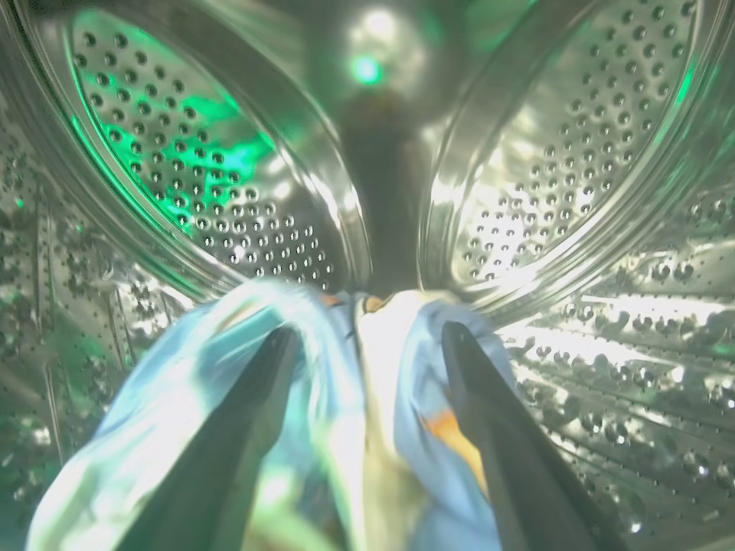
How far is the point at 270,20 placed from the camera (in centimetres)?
25.5

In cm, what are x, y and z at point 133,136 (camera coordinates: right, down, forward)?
(-17.7, -10.5, 29.2)

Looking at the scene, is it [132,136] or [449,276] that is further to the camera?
[449,276]

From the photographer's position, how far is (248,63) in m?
0.273

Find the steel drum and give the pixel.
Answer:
(579, 138)

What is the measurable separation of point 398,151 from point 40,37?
0.256 metres

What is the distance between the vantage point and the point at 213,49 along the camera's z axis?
266mm

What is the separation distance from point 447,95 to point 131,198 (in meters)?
0.259

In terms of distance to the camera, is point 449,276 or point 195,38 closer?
point 195,38

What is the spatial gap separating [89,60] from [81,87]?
0.82 inches

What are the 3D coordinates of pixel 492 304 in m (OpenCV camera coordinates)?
(0.119, 0.029, 0.353)

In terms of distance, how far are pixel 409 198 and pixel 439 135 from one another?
5.5cm

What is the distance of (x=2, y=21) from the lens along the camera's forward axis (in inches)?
9.52

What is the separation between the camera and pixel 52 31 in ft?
0.826

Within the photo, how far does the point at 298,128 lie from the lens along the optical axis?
0.299 meters

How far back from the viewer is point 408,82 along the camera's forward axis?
27.7 cm

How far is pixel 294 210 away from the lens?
335 mm
